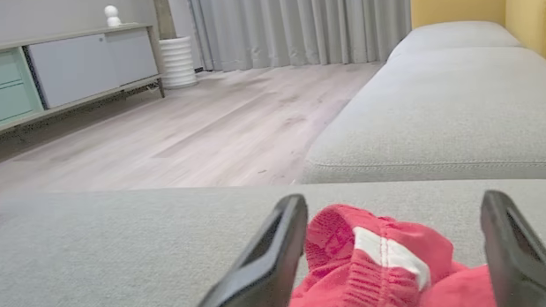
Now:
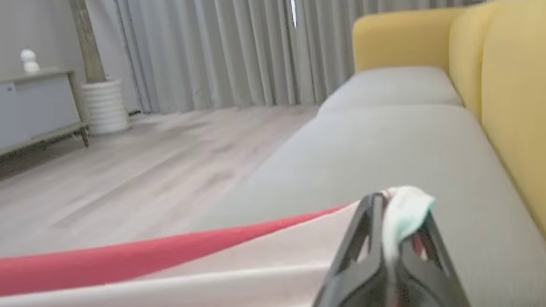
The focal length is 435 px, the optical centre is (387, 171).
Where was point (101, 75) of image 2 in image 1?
[172, 32]
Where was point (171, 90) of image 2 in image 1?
[232, 49]
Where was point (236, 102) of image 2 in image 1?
[292, 61]
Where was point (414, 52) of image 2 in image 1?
[471, 8]
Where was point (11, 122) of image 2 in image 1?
[103, 70]
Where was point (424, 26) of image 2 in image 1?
out of view
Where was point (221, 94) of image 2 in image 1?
[278, 53]
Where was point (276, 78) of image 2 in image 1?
[331, 36]
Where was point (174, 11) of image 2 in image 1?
out of view
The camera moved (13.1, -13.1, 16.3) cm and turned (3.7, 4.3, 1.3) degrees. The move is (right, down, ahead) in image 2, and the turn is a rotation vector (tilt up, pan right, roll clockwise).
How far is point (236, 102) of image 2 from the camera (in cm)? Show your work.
Same point in image 1: (292, 61)
Lens distortion: small
Corrected for the turn = (292, 61) rotated by (-3.7, -4.3, -1.3) degrees = (257, 91)
Parallax in x = 257 - 236 = 21 px
Pixels from centre = 257 - 387 = -130 px
Depth = (focal length * move right - pixels from centre * move ahead) / parallax = (435 * 13.1 - (-130) * 16.3) / 21 = (5698.5 - (-2119)) / 21 = 7817.5 / 21 = 372.3 cm
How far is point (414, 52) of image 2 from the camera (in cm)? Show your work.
Same point in image 1: (471, 8)
Lens distortion: small
Corrected for the turn = (471, 8) rotated by (-3.7, -4.3, -1.3) degrees = (433, 40)
Parallax in x = 433 - 414 = 19 px
Pixels from centre = 433 - 387 = 46 px
Depth = (focal length * move right - pixels from centre * move ahead) / parallax = (435 * 13.1 - 46 * 16.3) / 19 = (5698.5 - 749.8) / 19 = 4948.7 / 19 = 260.5 cm
